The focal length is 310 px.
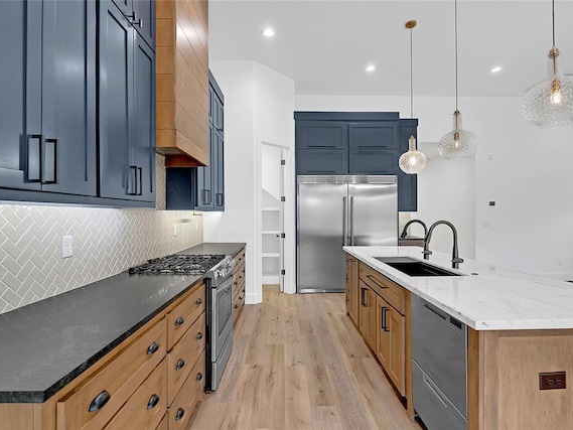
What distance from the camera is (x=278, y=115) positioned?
16.0ft

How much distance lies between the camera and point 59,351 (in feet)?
3.11

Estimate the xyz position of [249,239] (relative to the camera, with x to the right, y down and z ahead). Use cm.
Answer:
(-54, 35, 456)

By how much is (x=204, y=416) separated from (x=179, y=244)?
1.80 meters

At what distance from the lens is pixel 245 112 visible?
4.55 metres

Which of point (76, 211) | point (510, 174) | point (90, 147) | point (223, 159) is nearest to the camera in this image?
point (90, 147)

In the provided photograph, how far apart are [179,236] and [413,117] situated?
4.75 m

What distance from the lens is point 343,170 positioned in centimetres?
532

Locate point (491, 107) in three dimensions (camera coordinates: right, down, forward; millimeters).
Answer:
(3894, -2042, 5824)

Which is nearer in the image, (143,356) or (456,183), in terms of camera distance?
(143,356)

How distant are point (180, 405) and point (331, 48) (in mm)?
4226

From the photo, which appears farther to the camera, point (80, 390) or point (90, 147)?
point (90, 147)

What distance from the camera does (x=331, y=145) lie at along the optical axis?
5.33m

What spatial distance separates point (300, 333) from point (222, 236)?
1.87 m

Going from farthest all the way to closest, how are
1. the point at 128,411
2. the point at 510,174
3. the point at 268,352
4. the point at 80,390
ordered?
1. the point at 510,174
2. the point at 268,352
3. the point at 128,411
4. the point at 80,390

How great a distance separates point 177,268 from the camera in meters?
2.29

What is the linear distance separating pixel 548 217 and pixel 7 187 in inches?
297

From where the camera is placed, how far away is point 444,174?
264 inches

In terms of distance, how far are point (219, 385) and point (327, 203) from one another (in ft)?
11.1

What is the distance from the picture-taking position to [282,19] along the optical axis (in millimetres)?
3525

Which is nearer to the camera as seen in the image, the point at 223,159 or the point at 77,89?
the point at 77,89

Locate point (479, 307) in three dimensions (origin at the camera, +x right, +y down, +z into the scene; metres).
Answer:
(0.86, 0.41, 1.36)

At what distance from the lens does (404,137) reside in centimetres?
551
